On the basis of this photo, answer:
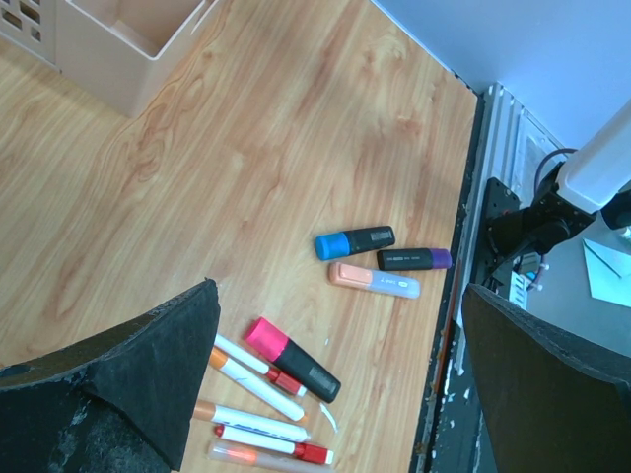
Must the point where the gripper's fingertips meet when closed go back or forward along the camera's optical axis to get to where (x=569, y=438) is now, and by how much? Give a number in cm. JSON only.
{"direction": "back", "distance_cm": 7.3}

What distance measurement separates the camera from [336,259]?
0.459 m

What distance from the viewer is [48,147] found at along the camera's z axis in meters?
0.350

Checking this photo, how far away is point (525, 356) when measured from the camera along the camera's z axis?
9.5cm

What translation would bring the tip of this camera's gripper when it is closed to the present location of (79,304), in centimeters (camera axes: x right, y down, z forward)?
(-18.6, 3.2, 18.2)

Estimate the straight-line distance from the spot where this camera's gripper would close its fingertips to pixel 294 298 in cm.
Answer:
27.8

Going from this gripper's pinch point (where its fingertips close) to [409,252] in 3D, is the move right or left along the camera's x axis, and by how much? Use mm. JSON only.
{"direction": "right", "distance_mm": 103}

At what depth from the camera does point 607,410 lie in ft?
0.214

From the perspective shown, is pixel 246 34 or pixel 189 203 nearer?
pixel 189 203

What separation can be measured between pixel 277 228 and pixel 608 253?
68.9 centimetres

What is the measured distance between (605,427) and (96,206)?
371 mm

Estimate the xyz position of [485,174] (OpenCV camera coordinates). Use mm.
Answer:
(263, -95, 640)

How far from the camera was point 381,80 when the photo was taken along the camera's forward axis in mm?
580

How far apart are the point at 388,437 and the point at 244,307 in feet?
0.670

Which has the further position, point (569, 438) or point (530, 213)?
point (530, 213)

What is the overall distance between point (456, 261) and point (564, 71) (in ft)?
1.324

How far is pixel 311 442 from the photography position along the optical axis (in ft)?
1.280

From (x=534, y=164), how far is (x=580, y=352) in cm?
74.6

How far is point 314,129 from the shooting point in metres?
0.495

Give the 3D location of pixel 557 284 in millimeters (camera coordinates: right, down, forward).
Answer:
(392, 77, 660)

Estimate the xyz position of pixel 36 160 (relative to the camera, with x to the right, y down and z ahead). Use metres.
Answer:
(-0.215, -0.059, 0.343)

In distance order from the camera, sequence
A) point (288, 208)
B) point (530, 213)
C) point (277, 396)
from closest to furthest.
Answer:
point (277, 396) < point (288, 208) < point (530, 213)

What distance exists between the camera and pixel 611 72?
660mm

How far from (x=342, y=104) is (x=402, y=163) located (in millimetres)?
108

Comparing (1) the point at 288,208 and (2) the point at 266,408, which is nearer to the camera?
(2) the point at 266,408

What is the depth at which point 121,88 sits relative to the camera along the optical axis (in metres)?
0.355

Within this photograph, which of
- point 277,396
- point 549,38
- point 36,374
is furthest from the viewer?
point 549,38
